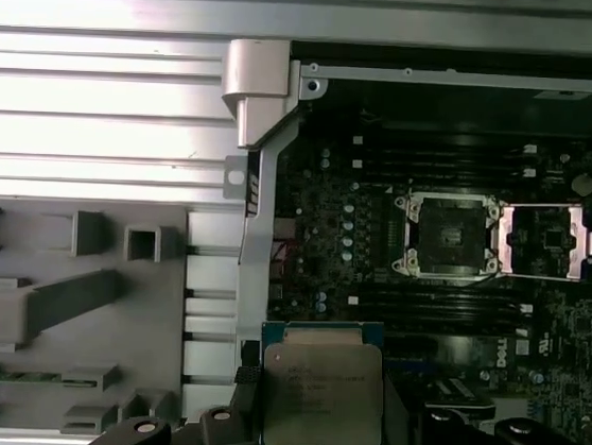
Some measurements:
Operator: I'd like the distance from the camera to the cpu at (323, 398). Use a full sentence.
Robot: In this image, the depth of the cpu at (323, 398) is roughly 5.9 inches.
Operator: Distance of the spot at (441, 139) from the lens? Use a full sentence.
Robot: Seen from the camera, the spot at (441, 139) lies at a depth of 14.4 inches.
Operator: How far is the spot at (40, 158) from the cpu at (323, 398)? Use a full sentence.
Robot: The cpu at (323, 398) lies at a distance from the spot at (40, 158) of about 14.5 inches.
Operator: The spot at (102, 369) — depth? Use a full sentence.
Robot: From the look of it, the spot at (102, 369) is 14.8 inches from the camera.
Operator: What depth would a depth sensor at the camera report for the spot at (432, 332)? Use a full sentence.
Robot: Measured from the camera, the spot at (432, 332) is 14.5 inches away.
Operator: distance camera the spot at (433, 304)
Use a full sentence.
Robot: The estimated depth of the spot at (433, 304) from the camera is 14.5 inches.
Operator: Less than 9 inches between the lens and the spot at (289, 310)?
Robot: nope
